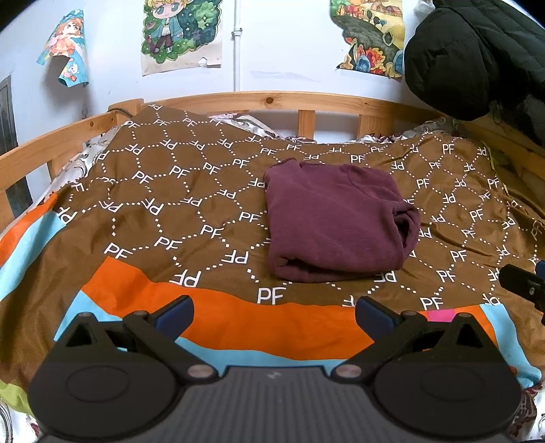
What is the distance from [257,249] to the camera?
0.338 meters

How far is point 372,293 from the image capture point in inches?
11.22

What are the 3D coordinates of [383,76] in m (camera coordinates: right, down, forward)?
(0.338, -0.513, 0.636)

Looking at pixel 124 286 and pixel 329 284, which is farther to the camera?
pixel 329 284

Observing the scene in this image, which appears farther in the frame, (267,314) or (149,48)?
(149,48)

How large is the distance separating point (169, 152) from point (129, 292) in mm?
296

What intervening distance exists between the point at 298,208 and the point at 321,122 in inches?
19.09

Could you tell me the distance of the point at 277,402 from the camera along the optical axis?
0.167 ft

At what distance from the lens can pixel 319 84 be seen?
0.652m

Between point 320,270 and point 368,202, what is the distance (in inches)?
5.12

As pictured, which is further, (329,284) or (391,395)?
(329,284)

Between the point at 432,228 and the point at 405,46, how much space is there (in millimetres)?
654

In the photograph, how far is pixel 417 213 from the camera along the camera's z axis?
0.318m

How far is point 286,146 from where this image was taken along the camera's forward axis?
57.1 cm

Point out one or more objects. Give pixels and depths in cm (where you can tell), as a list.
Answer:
- wooden bed rail (272, 101): 62.2 cm
- maroon garment (336, 219): 31.0 cm
- black padded jacket (477, 57)
- brown patterned bedspread (177, 204): 37.2 cm

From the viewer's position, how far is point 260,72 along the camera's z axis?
0.625 m

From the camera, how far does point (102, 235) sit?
25.5cm

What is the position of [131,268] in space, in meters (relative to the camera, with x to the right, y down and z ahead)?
(-0.163, 0.034, 0.253)
